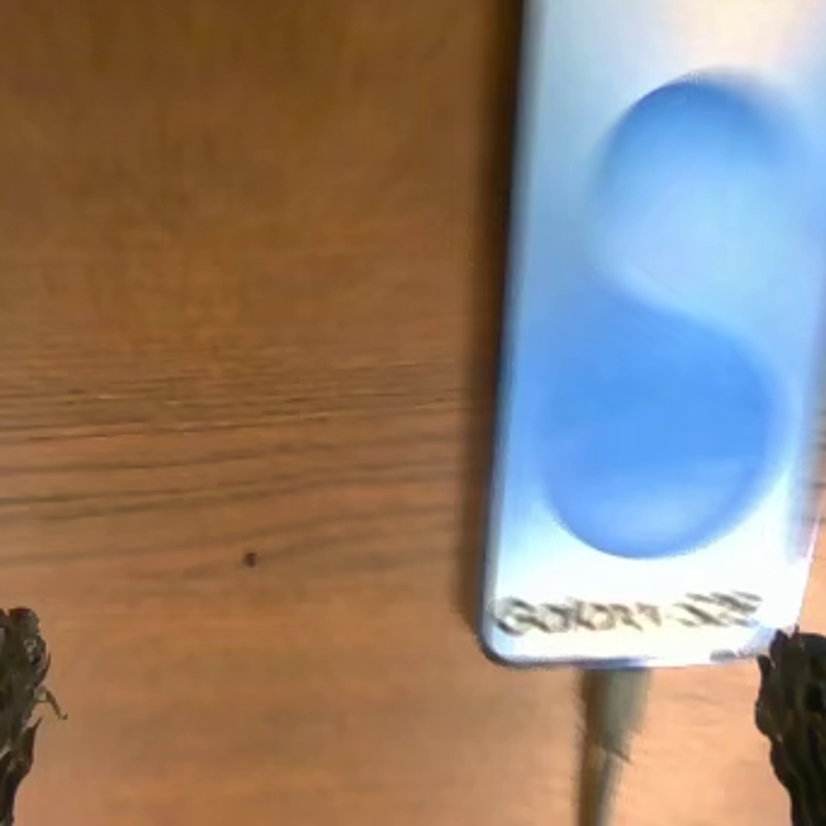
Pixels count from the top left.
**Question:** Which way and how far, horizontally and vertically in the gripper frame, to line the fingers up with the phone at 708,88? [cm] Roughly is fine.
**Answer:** right by 5 centimeters and up by 6 centimeters

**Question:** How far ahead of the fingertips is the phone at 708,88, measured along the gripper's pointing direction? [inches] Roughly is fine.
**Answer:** ~3 inches

